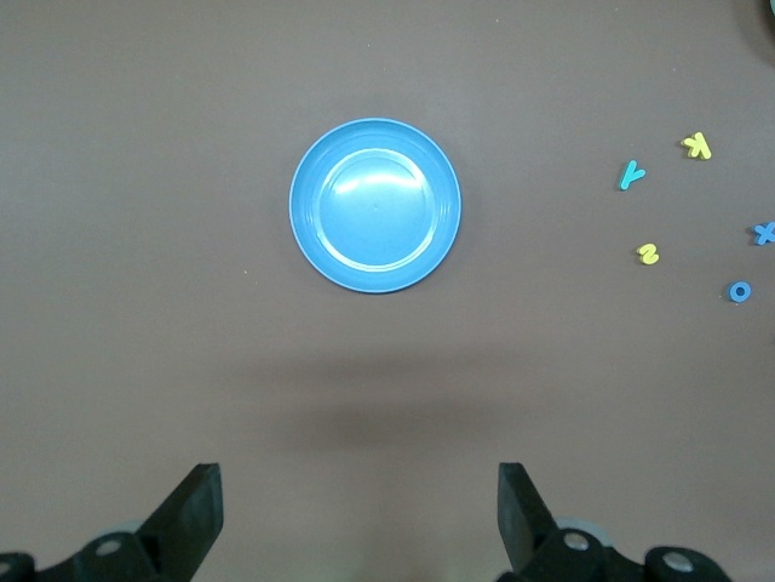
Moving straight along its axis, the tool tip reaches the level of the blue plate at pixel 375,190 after 15.9in.
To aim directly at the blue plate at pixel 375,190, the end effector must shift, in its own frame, up.
